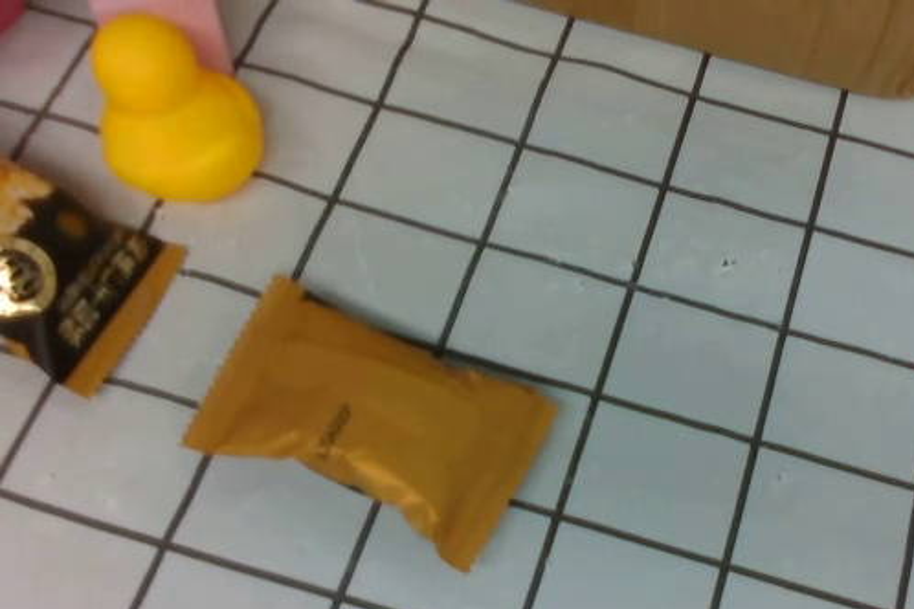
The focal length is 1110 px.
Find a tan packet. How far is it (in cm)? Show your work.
Pixel: (369, 419)
Opposite edges: (228, 357), (514, 487)
Apparent span = √((514 - 228)² + (487 - 357)²) = 314 px
True span ≈ 8.7 cm
Distance = focal length · true span / apparent span = 1110 · 8.7 / 314 = 30.8 cm
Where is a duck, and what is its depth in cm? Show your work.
Pixel: (175, 110)
Opposite edges: (112, 171), (205, 69)
Apparent span = √((205 - 112)² + (171 - 69)²) = 138 px
True span ≈ 4.1 cm
Distance = focal length · true span / apparent span = 1110 · 4.1 / 138 = 33.0 cm
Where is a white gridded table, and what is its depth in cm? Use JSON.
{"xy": [790, 461], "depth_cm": 32.2}
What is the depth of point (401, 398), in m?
0.29
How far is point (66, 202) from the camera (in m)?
0.31
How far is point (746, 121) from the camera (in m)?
0.37
